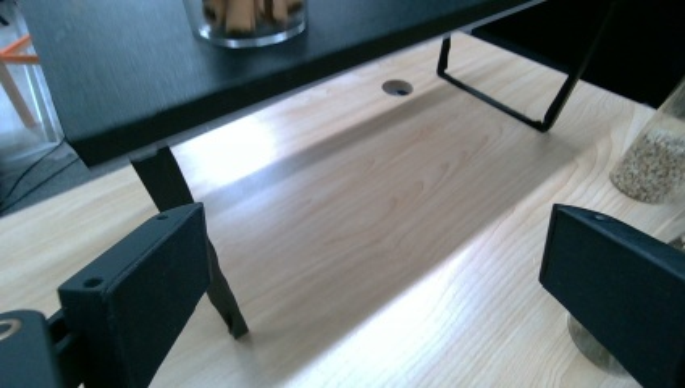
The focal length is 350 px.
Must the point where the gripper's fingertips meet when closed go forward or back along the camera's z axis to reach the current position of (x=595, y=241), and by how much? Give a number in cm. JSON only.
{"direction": "back", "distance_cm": 3.5}

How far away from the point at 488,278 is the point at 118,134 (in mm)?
332

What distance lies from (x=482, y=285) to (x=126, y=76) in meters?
0.33

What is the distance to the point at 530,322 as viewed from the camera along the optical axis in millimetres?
317

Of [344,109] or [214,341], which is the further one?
[344,109]

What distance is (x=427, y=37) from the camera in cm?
20.7

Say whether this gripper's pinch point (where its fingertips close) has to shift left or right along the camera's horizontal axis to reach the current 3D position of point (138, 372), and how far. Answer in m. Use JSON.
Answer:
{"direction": "left", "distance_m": 0.048}

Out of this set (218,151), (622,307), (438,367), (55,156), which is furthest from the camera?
(55,156)

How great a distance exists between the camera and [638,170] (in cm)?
39.2

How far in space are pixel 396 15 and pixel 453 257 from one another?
0.815 ft

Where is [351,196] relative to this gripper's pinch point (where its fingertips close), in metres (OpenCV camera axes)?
(0.002, -0.003, 0.308)

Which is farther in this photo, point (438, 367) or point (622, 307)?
point (438, 367)

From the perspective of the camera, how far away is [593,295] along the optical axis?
0.259 feet

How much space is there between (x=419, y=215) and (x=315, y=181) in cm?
13.4

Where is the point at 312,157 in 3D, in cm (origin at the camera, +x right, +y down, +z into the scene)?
(-3.7, -4.8, 47.1)

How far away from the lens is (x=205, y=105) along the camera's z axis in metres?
0.15

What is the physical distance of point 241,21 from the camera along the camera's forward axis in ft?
0.54

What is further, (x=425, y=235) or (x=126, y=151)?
(x=425, y=235)

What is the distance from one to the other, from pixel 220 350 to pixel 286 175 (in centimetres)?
22.2

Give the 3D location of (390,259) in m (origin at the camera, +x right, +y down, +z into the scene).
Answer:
(0.051, 0.068, 0.362)

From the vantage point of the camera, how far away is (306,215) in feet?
1.33

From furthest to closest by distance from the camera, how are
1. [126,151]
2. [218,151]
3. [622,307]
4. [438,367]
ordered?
1. [218,151]
2. [438,367]
3. [126,151]
4. [622,307]

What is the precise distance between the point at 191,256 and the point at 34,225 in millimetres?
445

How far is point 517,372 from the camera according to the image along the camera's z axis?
0.29 metres

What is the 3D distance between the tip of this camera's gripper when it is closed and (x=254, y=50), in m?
0.11

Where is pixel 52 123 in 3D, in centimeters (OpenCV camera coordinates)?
(-135.1, -32.8, 162.6)

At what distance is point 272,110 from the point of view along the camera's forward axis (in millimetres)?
541
